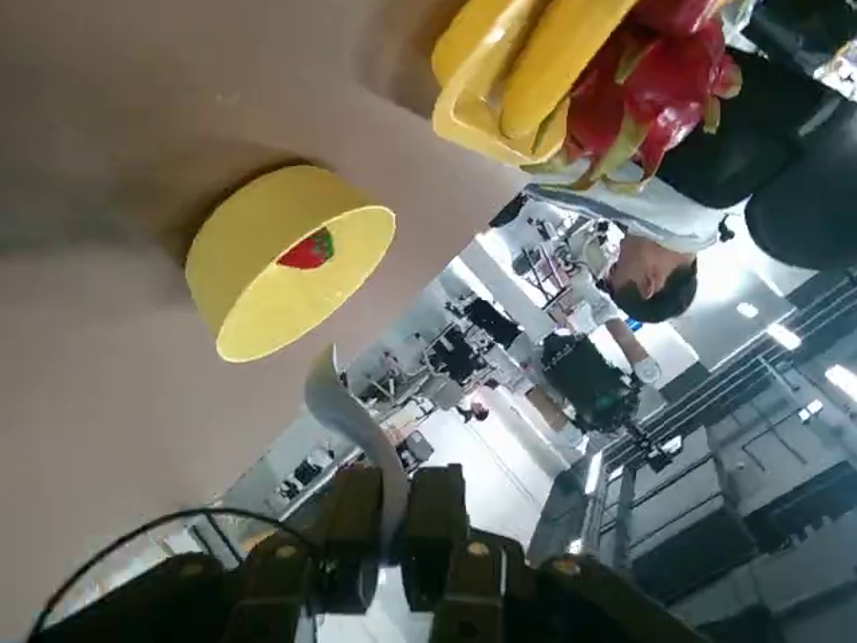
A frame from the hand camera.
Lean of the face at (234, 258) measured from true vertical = 16°
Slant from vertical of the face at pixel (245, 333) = 36°
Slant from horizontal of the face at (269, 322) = 54°
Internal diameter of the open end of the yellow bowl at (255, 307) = 11.0 cm
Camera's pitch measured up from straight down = 81°
